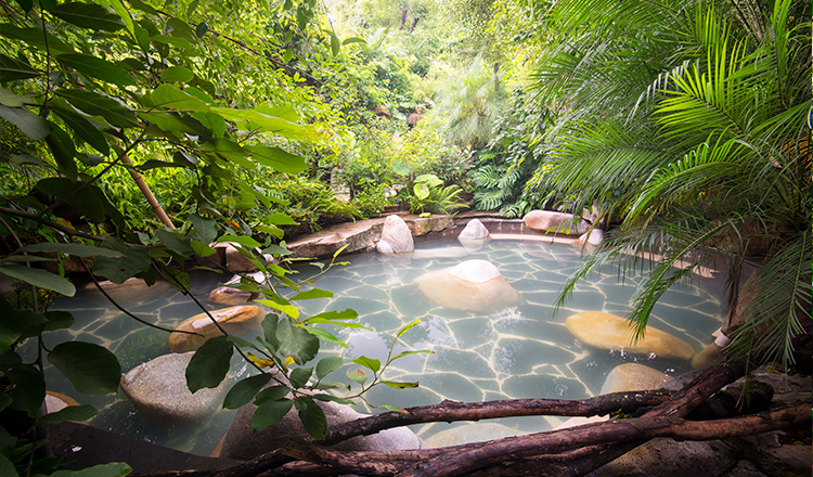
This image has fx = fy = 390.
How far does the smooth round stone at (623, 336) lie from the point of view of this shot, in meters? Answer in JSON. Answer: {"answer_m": 2.777}
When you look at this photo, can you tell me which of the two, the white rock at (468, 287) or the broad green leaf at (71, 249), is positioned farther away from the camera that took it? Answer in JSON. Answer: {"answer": "white rock"}
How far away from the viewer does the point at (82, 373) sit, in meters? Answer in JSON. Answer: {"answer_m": 0.691}
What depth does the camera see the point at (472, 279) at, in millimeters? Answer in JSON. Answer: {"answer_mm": 3805}
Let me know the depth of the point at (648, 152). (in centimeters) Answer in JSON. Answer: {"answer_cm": 182.0}
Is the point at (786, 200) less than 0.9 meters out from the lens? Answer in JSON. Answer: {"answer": false}
